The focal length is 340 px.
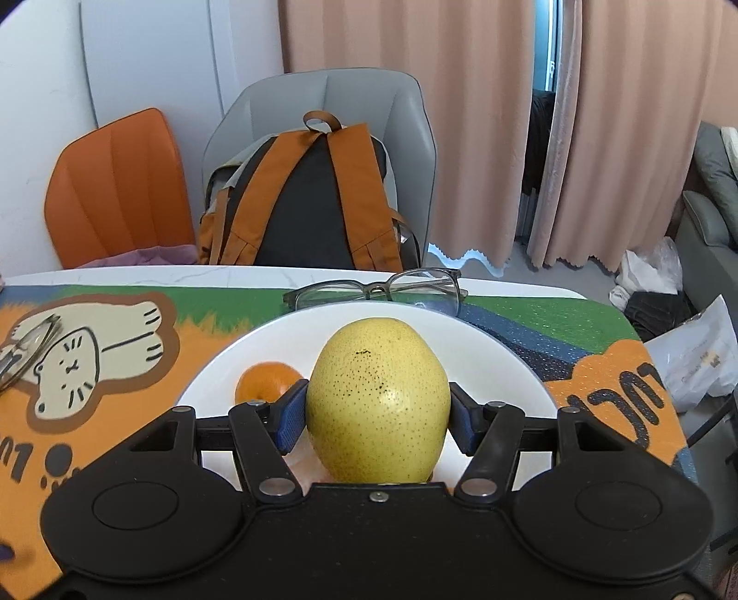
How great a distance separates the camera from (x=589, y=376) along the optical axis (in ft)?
0.69

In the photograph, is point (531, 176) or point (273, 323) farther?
point (531, 176)

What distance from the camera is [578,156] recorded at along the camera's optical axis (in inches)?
43.96

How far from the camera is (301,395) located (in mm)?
117

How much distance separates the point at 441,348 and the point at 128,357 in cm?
25.3

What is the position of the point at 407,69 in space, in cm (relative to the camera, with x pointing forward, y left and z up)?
(101.3, -10.1, 83.5)

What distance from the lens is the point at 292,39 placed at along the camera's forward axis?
0.93 meters

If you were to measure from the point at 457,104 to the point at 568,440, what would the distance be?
1289 mm

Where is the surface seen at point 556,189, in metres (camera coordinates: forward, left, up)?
(1.227, -0.734, 0.479)

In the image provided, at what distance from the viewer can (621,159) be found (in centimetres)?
108.8

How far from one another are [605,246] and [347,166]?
1.48 m

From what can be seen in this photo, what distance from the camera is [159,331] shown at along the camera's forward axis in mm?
256

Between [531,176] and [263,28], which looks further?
[531,176]

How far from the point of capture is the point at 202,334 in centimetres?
25.4

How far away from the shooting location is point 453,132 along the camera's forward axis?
1.15 meters

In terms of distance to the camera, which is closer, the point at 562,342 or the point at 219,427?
the point at 219,427

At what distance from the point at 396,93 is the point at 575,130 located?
0.95m
